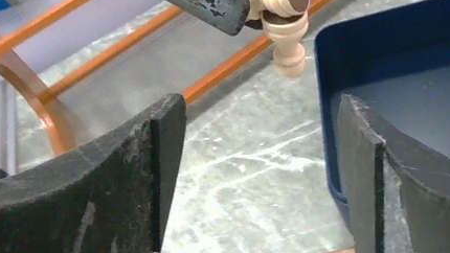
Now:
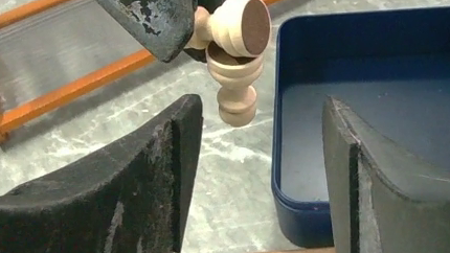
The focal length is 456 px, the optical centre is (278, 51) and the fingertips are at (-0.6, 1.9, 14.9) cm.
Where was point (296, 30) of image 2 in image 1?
[333, 38]
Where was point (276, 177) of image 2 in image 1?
[333, 180]
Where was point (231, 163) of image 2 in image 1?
[292, 174]
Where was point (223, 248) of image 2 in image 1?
out of view
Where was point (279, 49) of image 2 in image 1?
[319, 60]
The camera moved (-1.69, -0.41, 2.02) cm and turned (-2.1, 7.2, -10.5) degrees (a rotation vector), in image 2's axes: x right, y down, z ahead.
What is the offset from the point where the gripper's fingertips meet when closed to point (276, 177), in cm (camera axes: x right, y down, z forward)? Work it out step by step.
In image 1: (333, 180)
Lens distortion: small
Without the rotation = (333, 180) rotated by (2.1, -7.2, 10.5) degrees = (253, 164)
Shift in x = 253 - 276 = -23 px
Pixels from centre = 253 - 278 = -25 px
Depth = (focal length * move right - pixels from centre * move ahead) / shift = (456 * (-1.69) - (-25) * 2.02) / (-23) = (-770.64 - (-50.5)) / (-23) = -720.14 / (-23) = 31.3 cm
Right of the camera = (x - centre x) * depth / focal length = (276 - 278) * 31.3 / 456 = -0.1 cm
Down from the camera = (y - centre y) * depth / focal length = (177 - 51) * 31.3 / 456 = 8.6 cm
From the fingertips = (right, down, depth) - fingertips = (-0.1, 8.6, 31.3) - (-0.6, 1.9, 14.9) = (0.5, 6.7, 16.4) cm
Between the fingers? no
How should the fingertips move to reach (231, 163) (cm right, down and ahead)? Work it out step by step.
In image 1: (292, 174)
Lens distortion: small
Without the rotation = (292, 174) rotated by (2.1, -7.2, 10.5) degrees = (214, 152)
Shift in x = 214 - 231 = -17 px
Pixels from centre = 214 - 278 = -64 px
Depth = (focal length * move right - pixels from centre * move ahead) / shift = (456 * (-1.69) - (-64) * 2.02) / (-17) = (-770.64 - (-129.28)) / (-17) = -641.36 / (-17) = 37.7 cm
Right of the camera = (x - centre x) * depth / focal length = (231 - 278) * 37.7 / 456 = -3.9 cm
Down from the camera = (y - centre y) * depth / focal length = (163 - 51) * 37.7 / 456 = 9.3 cm
From the fingertips = (right, down, depth) - fingertips = (-3.9, 9.3, 37.7) - (-0.6, 1.9, 14.9) = (-3.3, 7.4, 22.8) cm
Between the fingers? no
